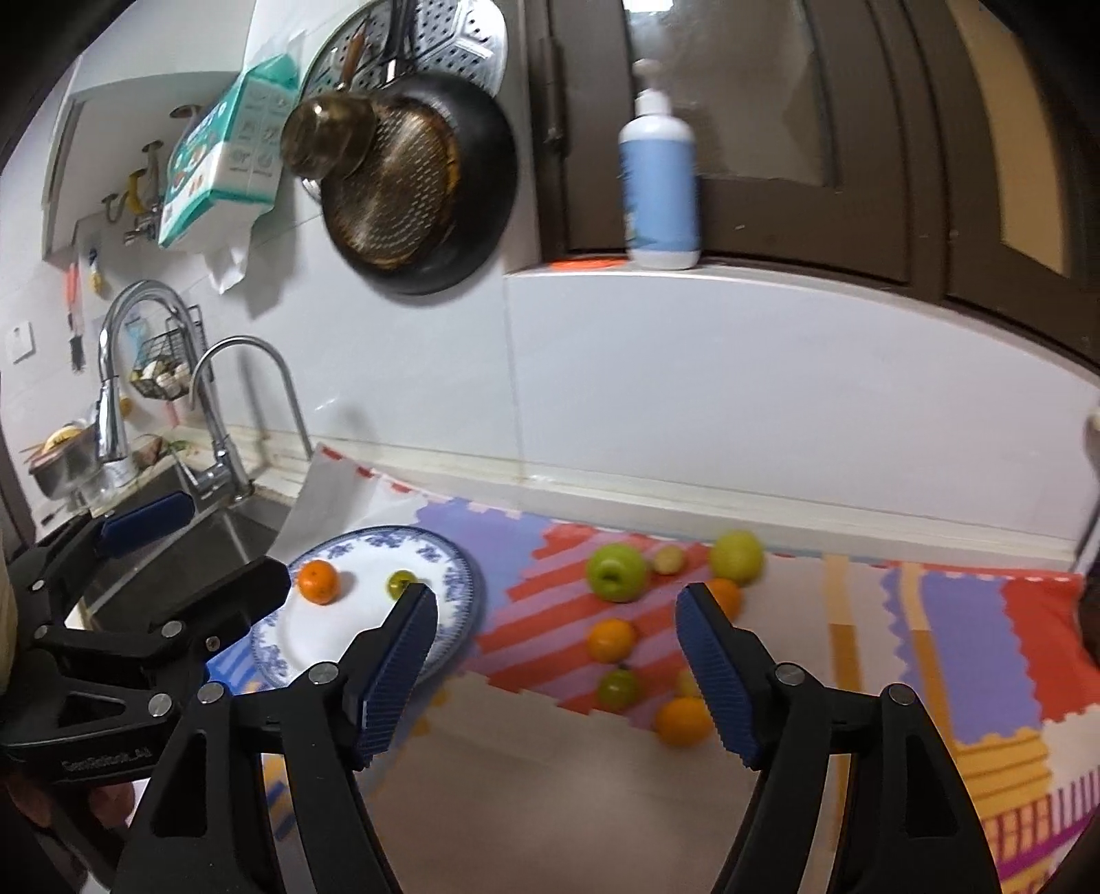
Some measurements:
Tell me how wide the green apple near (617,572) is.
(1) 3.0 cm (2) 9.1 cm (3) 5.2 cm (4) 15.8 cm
(3) 5.2 cm
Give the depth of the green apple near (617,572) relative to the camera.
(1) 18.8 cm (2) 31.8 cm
(2) 31.8 cm
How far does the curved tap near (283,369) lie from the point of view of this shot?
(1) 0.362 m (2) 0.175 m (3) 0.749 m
(1) 0.362 m
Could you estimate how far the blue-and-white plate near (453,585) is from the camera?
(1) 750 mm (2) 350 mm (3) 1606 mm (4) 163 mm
(2) 350 mm
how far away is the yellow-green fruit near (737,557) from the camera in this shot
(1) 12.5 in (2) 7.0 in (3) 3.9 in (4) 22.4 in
(1) 12.5 in
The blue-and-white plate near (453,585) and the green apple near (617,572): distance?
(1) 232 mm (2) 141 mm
(2) 141 mm
